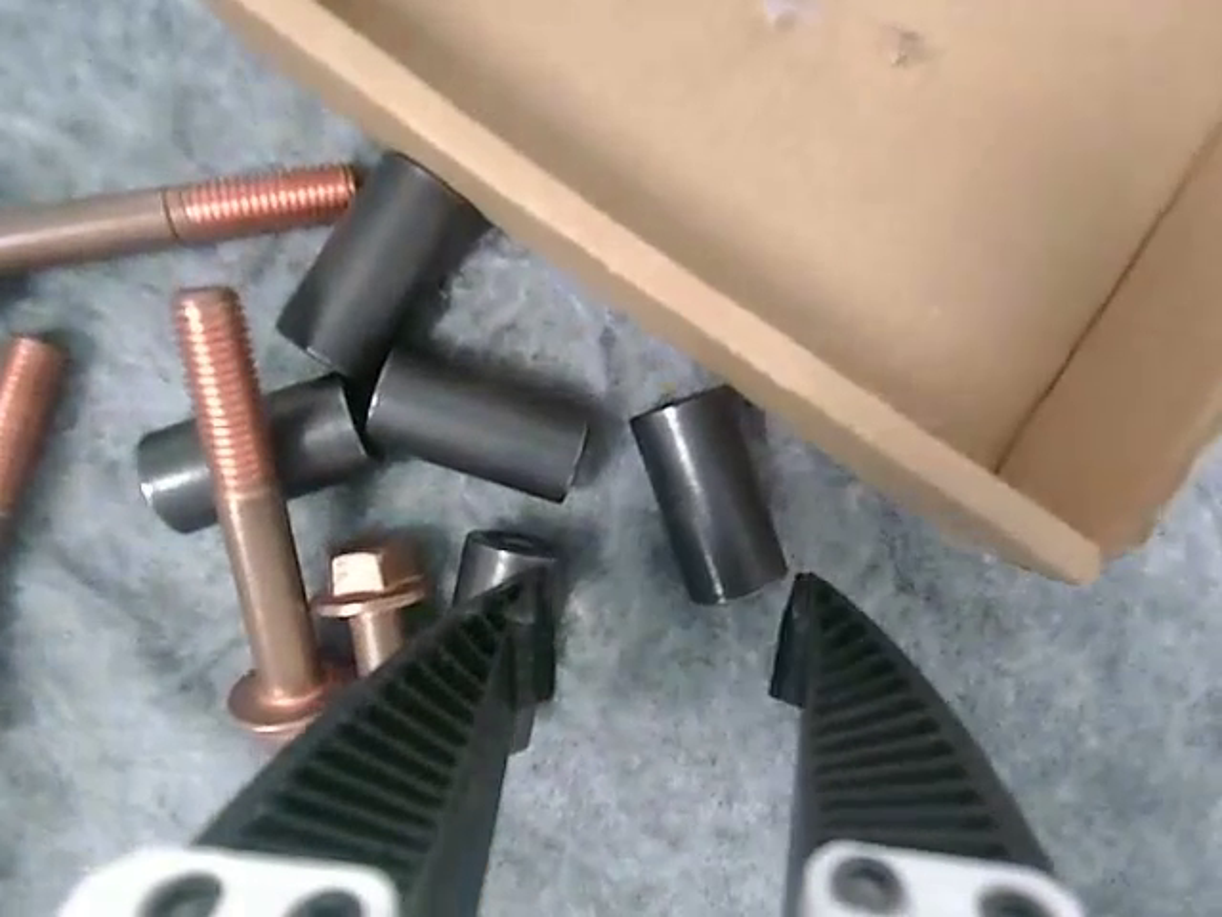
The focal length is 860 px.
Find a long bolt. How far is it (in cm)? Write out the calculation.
Pixel: (228, 478)
Endpoints: (224, 287), (285, 726)
Span in pixels = √((285 - 224)² + (726 - 287)²) = 443 px
True span ≈ 7.0 cm
Depth = focal length × true span / span in pixels = 860 × 7.0 / 443 = 13.6 cm
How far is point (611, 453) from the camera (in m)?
0.161
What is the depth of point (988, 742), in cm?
16.8
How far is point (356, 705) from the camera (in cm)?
9.6
